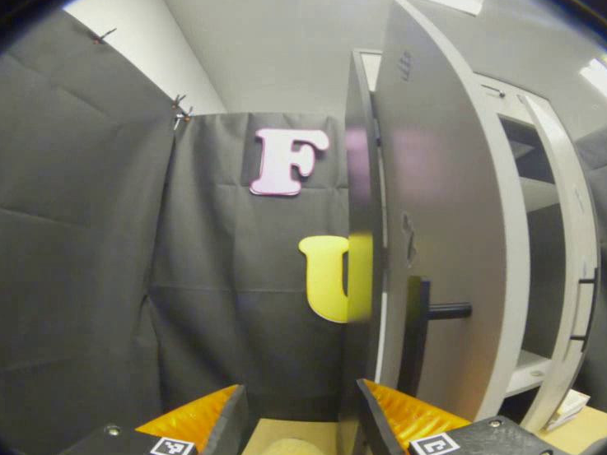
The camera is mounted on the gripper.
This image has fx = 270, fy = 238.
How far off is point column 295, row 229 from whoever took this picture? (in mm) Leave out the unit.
857
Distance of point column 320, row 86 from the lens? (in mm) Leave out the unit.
2246
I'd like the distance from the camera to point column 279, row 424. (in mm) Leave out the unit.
683
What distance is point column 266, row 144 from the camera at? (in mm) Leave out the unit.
970
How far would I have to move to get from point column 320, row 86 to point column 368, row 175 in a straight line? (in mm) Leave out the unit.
2384
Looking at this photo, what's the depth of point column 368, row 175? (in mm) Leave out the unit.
385
